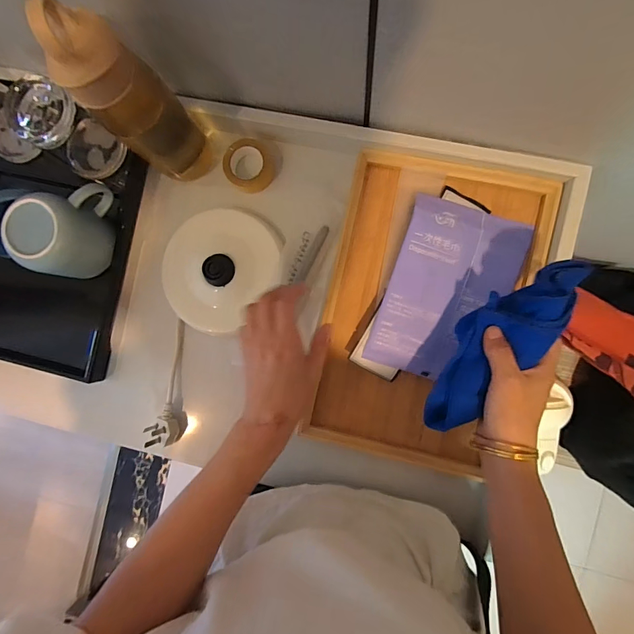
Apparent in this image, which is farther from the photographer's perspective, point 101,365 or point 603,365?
point 603,365

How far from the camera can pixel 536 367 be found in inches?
12.31

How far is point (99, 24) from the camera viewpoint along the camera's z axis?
0.27m

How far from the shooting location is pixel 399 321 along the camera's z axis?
1.328ft

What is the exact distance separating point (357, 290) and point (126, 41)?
0.33m

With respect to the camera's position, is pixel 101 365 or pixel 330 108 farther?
pixel 101 365

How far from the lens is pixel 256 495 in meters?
0.41

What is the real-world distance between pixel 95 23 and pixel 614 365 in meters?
0.73

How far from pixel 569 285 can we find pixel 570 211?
0.13 metres

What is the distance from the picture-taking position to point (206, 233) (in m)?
0.45

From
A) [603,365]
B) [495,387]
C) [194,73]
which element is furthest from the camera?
[603,365]

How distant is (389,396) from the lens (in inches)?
16.98

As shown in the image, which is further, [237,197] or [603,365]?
[603,365]

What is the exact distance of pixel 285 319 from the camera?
0.33 m

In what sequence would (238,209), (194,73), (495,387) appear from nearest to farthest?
(495,387), (194,73), (238,209)

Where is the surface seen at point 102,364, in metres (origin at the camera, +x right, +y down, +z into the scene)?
(-0.266, 0.059, 0.468)

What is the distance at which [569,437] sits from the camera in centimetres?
79.9

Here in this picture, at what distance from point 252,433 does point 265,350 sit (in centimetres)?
7.0

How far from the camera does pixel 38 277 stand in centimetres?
50.5

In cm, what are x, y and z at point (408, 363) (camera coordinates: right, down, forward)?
(10.0, 5.1, 41.3)

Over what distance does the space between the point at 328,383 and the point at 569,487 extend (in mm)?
1219

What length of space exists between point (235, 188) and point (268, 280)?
117mm

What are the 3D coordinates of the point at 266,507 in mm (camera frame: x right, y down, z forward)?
(-54, 201, 399)
